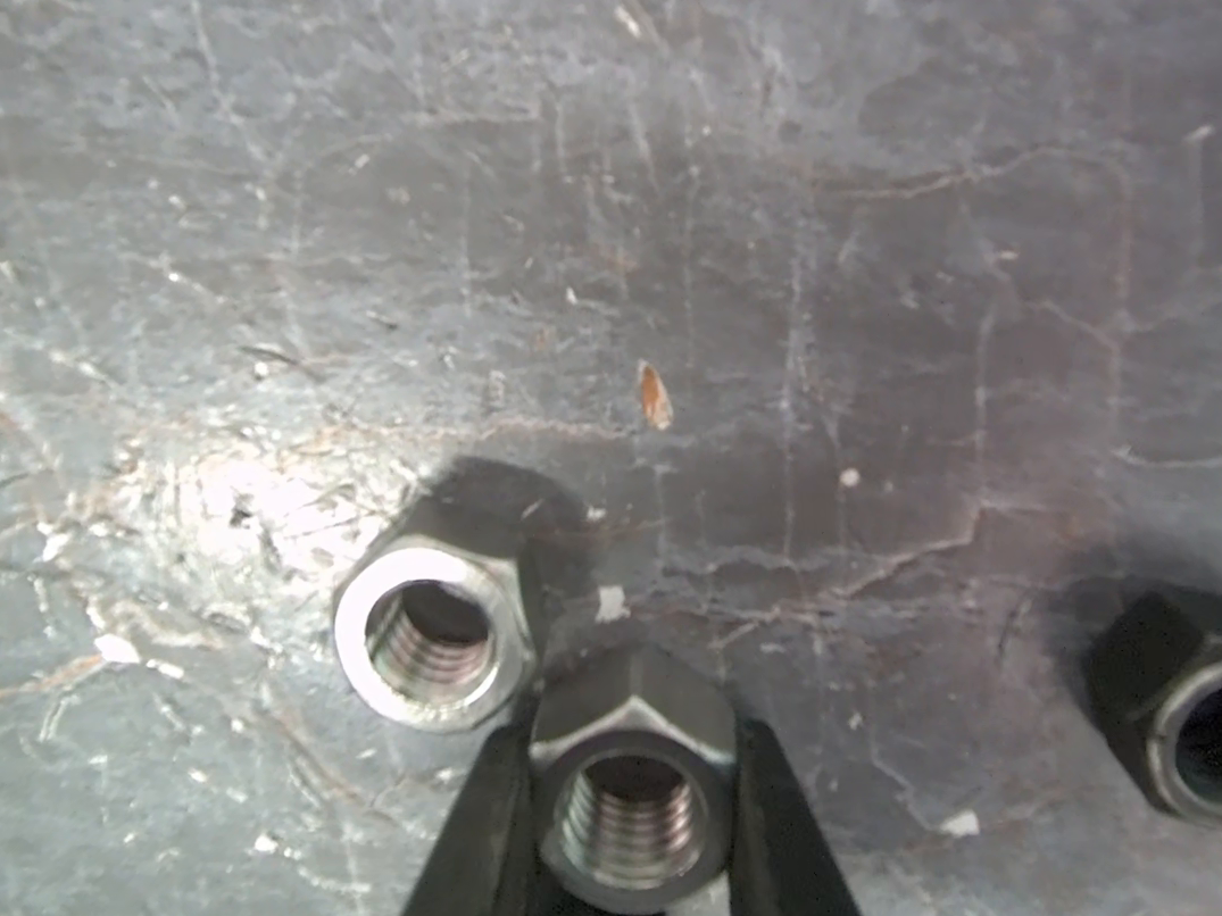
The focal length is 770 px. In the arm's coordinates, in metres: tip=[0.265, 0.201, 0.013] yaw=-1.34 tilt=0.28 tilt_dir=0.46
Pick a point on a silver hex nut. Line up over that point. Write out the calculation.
Silver hex nut: at (633, 822)
Going straight down, the gripper lands at: (625, 782)
Error right in the image ≈ 0.001 m
Error up in the image ≈ 0.001 m
Image right, in the arm's axes = (cos(yaw), sin(yaw)) = (cos(-1.34), sin(-1.34)) = (0.229, -0.973)
Image up, in the arm's axes = (-sin(yaw), cos(yaw)) = (0.973, 0.229)
Move = error right · image right + error up · image up = 0.001 · (0.229, -0.973) + 0.001 · (0.973, 0.229) = (0.001, -0.001) m
Target = tip + move = (0.265, 0.201) + (0.001, -0.001) = (0.266, 0.200) m
Distance to move = √(0.001² + (-0.001)²) = 0.001 m
Lined up before moving (within 0.02 m)? 0.001 < 0.02, so yes
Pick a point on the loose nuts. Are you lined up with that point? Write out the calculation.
Loose nuts: at (432, 638)
Going straight down, the gripper lands at: (625, 782)
Error right in the image ≈ -0.024 m
Error up in the image ≈ 0.017 m
Image right, in the arm's axes = (cos(yaw), sin(yaw)) = (cos(-1.34), sin(-1.34)) = (0.229, -0.973)
Image up, in the arm's axes = (-sin(yaw), cos(yaw)) = (0.973, 0.229)
Move = error right · image right + error up · image up = -0.024 · (0.229, -0.973) + 0.017 · (0.973, 0.229) = (0.011, 0.027) m
Target = tip + move = (0.265, 0.201) + (0.011, 0.027) = (0.276, 0.228) m
Distance to move = √(0.011² + 0.027²) = 0.029 m
Lined up (within 0.02 m)? 0.029 ≥ 0.02, so no
